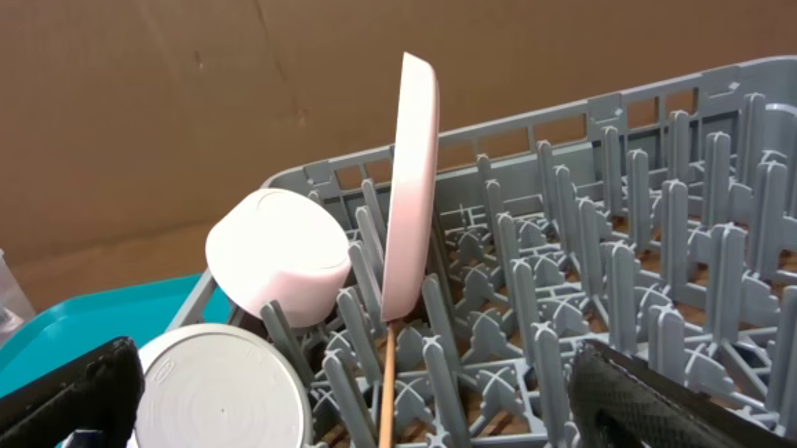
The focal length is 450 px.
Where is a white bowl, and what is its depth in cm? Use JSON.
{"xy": [281, 255], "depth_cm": 33.1}
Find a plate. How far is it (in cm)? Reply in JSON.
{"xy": [412, 186], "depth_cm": 23.4}
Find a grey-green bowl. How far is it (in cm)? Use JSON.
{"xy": [219, 393], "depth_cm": 21.8}
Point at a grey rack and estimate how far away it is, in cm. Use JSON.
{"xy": [634, 226], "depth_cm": 36.0}
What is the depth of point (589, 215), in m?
0.295
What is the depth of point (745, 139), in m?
0.384
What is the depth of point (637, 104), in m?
0.423
